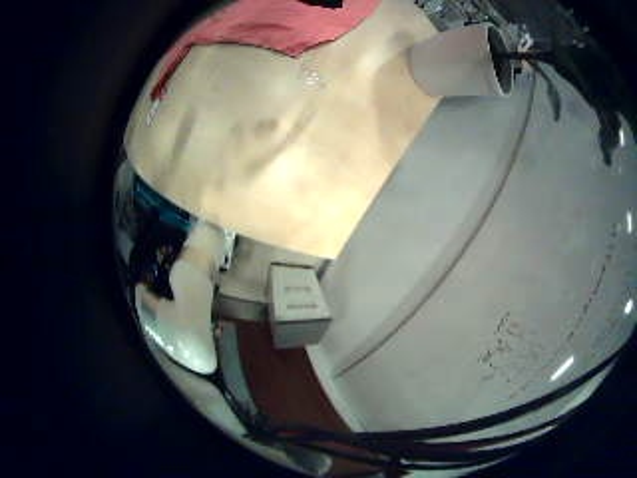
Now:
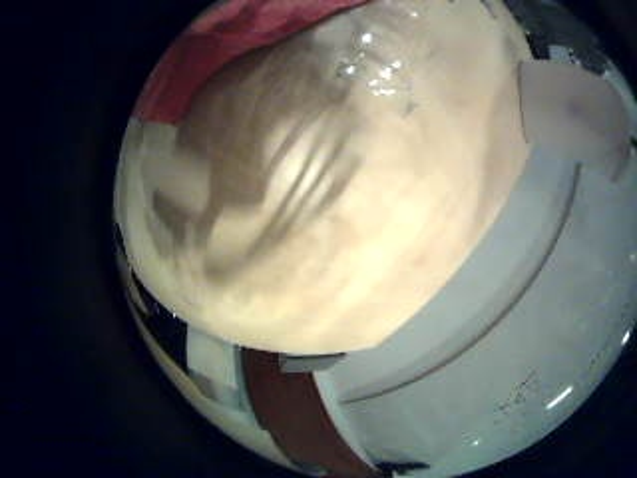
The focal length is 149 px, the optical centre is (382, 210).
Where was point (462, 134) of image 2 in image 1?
[355, 90]
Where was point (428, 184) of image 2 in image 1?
[339, 112]
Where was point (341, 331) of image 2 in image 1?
[303, 214]
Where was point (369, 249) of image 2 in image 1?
[313, 141]
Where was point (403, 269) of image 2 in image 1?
[335, 161]
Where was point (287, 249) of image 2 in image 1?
[279, 136]
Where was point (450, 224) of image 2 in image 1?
[361, 137]
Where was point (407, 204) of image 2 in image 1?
[329, 120]
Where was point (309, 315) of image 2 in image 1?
[283, 186]
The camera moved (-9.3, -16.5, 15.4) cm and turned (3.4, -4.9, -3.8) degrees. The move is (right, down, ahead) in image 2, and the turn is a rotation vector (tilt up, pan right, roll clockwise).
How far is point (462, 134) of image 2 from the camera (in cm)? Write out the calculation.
Same point in image 1: (355, 90)
Lens distortion: too large to triangulate
Depth ≈ 12.1 cm
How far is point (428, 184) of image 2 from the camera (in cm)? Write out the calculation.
Same point in image 1: (339, 112)
Lens distortion: too large to triangulate
Depth ≈ 12.8 cm
